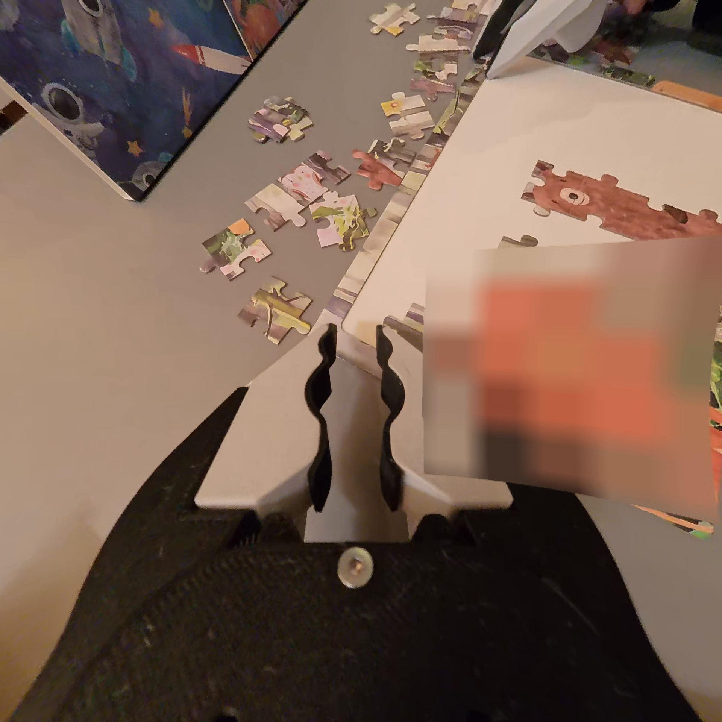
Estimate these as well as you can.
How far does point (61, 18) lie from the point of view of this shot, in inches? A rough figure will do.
Close to 6 in.

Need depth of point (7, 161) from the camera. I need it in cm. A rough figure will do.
I'd say 22 cm.

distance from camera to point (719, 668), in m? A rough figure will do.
Roughly 0.13 m.

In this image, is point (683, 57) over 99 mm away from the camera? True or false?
True.

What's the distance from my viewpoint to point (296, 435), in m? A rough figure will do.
About 0.08 m.

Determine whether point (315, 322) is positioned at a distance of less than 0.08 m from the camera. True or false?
False.

